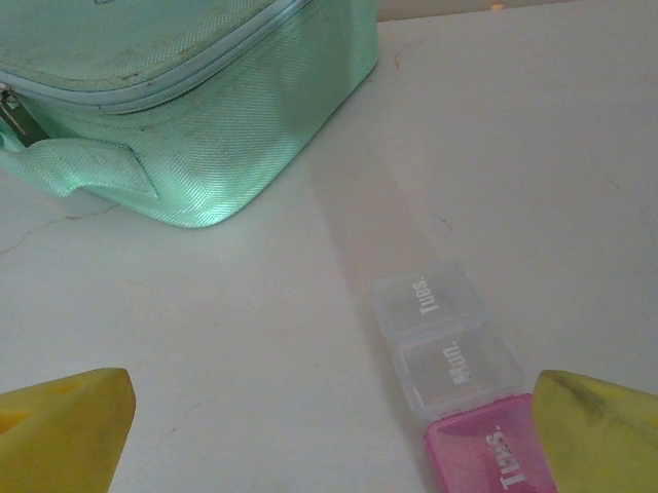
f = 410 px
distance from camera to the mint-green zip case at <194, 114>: 17.8 cm
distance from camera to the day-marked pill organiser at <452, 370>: 14.1 cm
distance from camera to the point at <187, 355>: 17.9 cm
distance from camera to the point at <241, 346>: 17.9 cm
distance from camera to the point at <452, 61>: 29.9 cm
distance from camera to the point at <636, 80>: 25.4 cm
